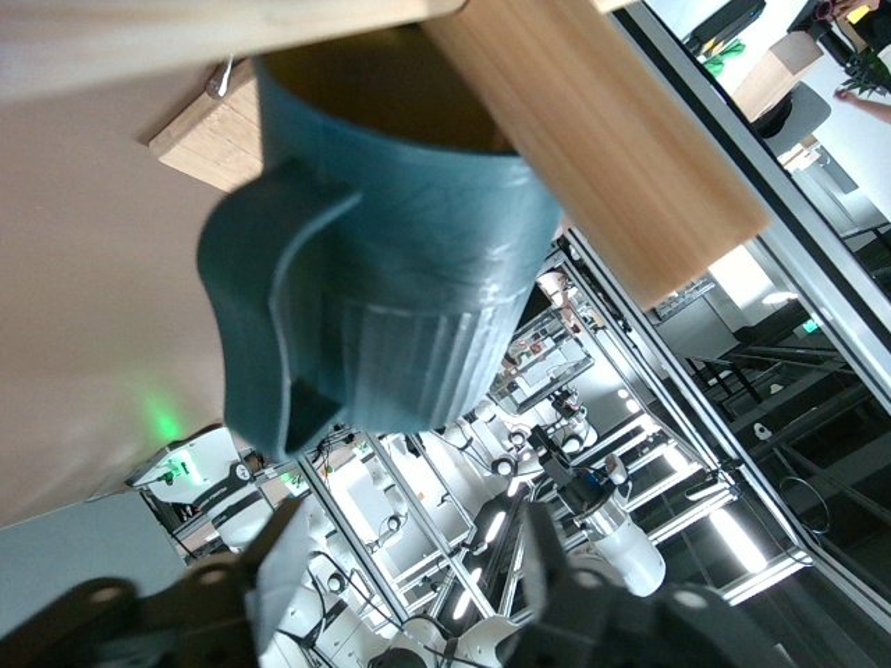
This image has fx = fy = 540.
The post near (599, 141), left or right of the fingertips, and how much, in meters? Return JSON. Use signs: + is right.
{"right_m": 0.034}
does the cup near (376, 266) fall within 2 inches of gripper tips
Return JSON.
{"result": false}
